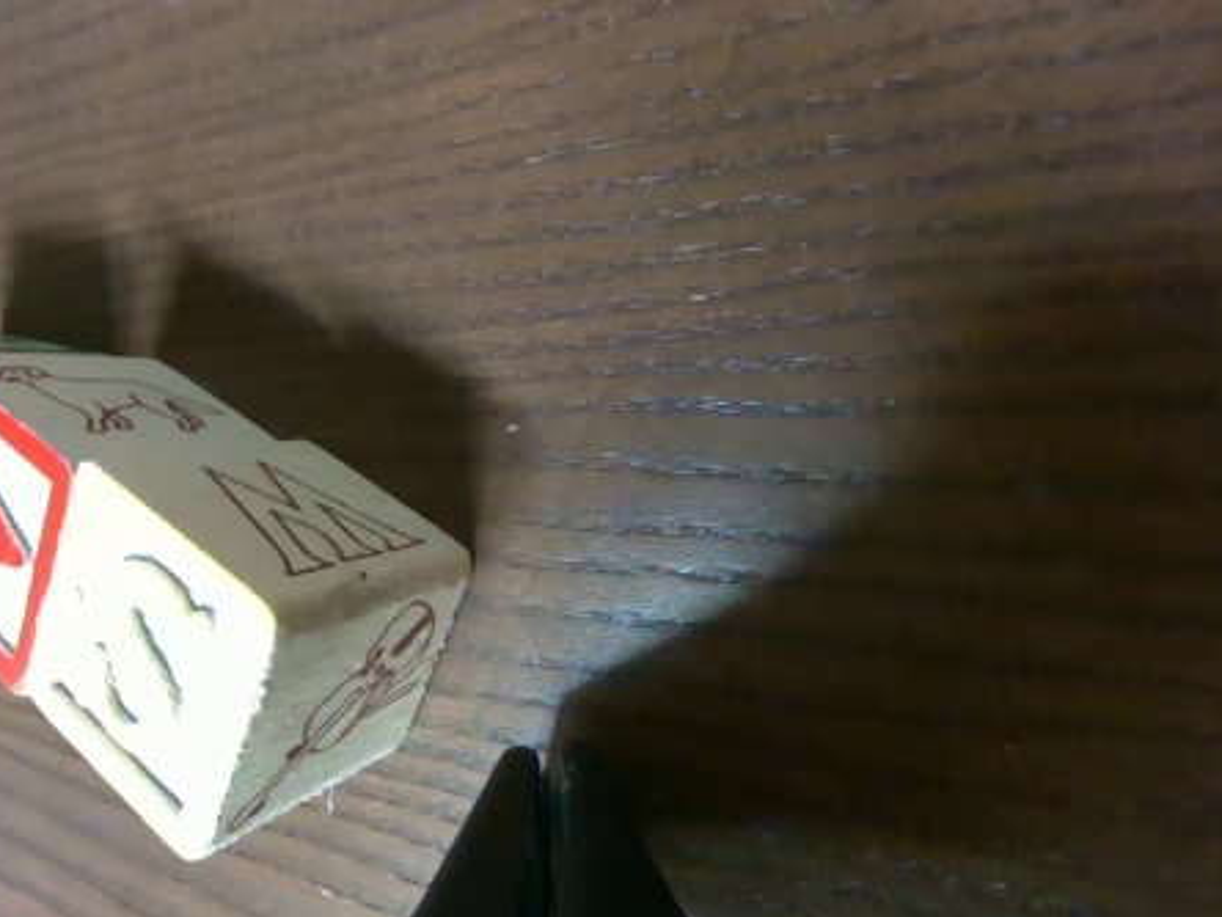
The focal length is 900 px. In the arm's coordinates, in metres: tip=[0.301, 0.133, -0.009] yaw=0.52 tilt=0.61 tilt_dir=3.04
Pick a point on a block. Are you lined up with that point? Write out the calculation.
Block: pixel (172, 568)
Spot straight below the gripper: (554, 802)
Gap right in the picture: about -0.024 m
Gap up in the picture: about 0.028 m
Picture right, in the arm's axes = (cos(yaw), sin(yaw)) = (cos(0.52), sin(0.52)) = (0.868, 0.497)
Picture up, in the arm's axes = (-sin(yaw), cos(yaw)) = (-0.497, 0.868)
Move = gap right * picture right + gap up * picture up = -0.024 * (0.868, 0.497) + 0.028 * (-0.497, 0.868) = (-0.035, 0.012) m
Goal = tip + move = (0.301, 0.133) + (-0.035, 0.012) = (0.266, 0.145) m
Distance to move = sqrt((-0.035)^2 + 0.012^2) = 0.037 m
Lined up (within 0.02 m)? 0.037 >= 0.02, so no
